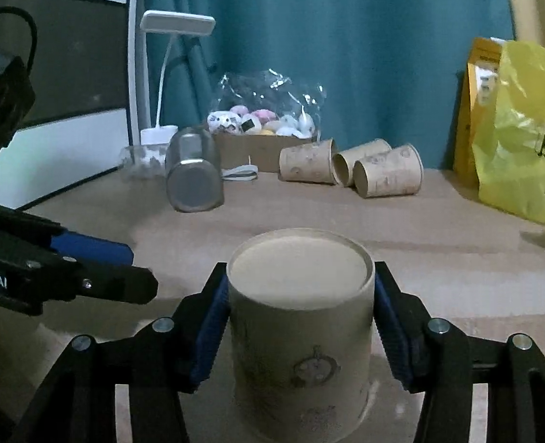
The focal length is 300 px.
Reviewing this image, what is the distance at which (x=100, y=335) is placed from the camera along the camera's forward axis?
168 mm

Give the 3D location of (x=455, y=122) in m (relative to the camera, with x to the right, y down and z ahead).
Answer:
(0.351, -0.185, 0.466)

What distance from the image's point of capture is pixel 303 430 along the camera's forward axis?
0.100 meters

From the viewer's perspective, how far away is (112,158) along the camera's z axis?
22.12 inches

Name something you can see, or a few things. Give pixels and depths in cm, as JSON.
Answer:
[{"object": "desk lamp", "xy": [178, 23], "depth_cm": 45.6}, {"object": "wooden table", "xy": [474, 251], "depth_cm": 24.0}, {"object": "brown paper cup", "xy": [301, 338], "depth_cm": 8.5}]

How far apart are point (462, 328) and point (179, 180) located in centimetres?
32.1

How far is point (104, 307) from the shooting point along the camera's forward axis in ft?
0.643

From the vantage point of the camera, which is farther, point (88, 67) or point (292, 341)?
point (88, 67)

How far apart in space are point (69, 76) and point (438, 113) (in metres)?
0.708

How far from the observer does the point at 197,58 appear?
0.557m

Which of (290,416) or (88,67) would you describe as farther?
(88,67)

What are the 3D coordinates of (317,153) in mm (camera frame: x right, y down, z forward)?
(66, -99, 422)

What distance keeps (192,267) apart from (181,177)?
5.13 inches

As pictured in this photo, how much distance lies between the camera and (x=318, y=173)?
0.434 meters

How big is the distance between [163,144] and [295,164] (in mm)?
248

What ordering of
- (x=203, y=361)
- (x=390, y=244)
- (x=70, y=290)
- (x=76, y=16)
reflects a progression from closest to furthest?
(x=203, y=361)
(x=70, y=290)
(x=390, y=244)
(x=76, y=16)

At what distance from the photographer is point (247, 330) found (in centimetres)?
9.3

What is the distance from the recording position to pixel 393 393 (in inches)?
5.03
